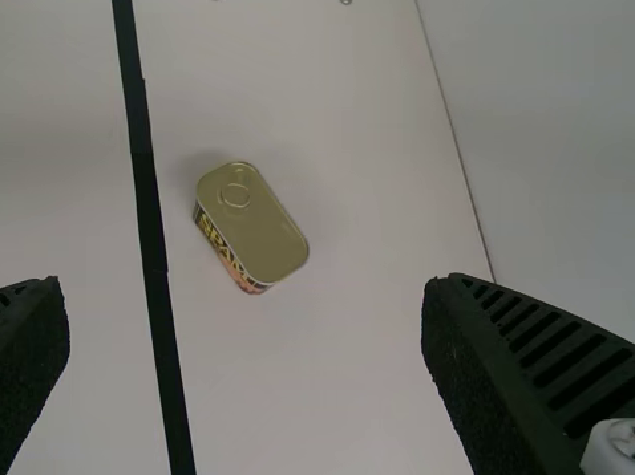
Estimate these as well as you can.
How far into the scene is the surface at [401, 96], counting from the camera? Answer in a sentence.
The surface at [401, 96] lies at roughly 54.7 centimeters from the camera.
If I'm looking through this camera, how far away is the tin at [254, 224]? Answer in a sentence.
The z-distance from the camera to the tin at [254, 224] is 39.9 centimeters.
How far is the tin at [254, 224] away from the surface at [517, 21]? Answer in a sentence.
The tin at [254, 224] and the surface at [517, 21] are 28.9 centimeters apart.
